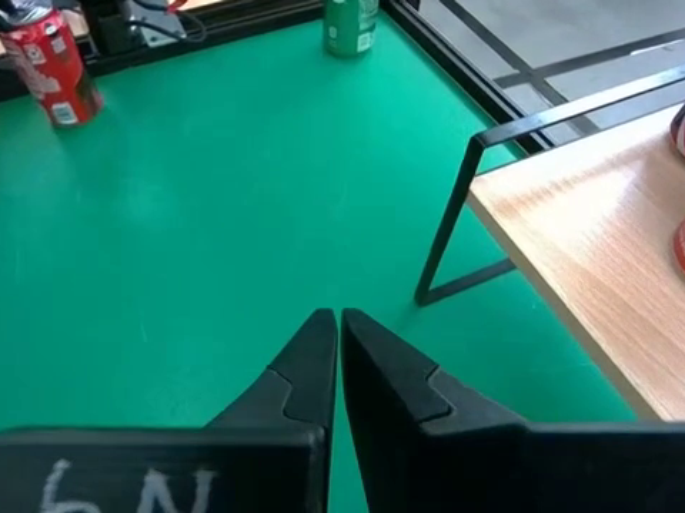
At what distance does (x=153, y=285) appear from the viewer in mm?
393

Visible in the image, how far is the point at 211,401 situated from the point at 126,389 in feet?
0.22

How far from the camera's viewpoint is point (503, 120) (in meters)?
0.52

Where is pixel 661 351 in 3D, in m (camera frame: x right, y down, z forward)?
(0.145, 0.043, 0.225)

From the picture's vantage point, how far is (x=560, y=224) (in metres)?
0.26

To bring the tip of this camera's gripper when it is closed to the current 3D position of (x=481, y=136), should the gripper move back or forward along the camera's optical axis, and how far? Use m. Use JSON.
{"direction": "forward", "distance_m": 0.141}

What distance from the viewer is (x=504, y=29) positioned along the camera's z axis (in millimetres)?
2126

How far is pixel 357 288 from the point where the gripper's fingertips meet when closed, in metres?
0.29

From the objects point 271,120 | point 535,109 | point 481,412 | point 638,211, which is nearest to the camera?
point 481,412

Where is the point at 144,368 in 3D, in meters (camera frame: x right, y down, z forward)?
(-0.155, 0.088, 0.351)

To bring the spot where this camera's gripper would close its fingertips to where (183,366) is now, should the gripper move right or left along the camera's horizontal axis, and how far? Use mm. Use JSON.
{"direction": "left", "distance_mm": 125}

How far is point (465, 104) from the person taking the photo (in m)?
0.55

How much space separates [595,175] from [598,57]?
83.81 inches

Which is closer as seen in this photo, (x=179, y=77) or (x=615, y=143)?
(x=615, y=143)

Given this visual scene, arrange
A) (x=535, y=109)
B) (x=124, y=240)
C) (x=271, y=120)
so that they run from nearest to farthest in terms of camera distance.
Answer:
(x=124, y=240), (x=271, y=120), (x=535, y=109)

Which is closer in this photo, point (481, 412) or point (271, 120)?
point (481, 412)

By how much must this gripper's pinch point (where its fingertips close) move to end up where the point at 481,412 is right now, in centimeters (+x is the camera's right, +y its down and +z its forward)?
(1.7, 0.3, -4.7)

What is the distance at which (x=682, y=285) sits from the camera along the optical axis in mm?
245

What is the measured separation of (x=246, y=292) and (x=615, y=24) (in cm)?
245.4

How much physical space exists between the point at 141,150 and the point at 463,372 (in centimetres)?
38.8

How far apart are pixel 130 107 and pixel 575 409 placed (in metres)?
0.53

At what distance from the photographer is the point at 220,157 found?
0.48m

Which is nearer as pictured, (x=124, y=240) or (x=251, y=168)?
(x=124, y=240)

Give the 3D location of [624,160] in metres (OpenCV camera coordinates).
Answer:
(0.168, -0.058, 0.292)

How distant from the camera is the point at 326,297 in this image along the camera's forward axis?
398 millimetres

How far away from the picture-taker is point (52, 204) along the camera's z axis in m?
0.44

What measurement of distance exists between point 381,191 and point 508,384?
0.688 feet
